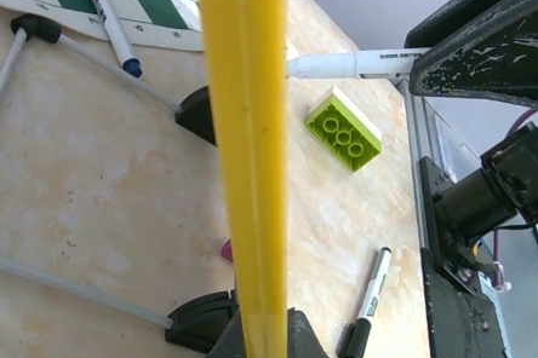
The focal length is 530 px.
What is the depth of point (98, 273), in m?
0.23
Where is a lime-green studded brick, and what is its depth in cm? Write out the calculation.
Pixel: (338, 123)
Edges: (317, 102), (373, 158)
Size in the image = √((373 − 317)² + (158 − 102)²) = 79 px
True size ≈ 7.1 cm
Distance from the camera = focal length × true size / size in the image = 530 × 7.1 / 79 = 47.6 cm
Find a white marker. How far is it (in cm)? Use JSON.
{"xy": [113, 35], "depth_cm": 30.9}
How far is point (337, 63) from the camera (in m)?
0.19
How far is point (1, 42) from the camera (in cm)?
25.5
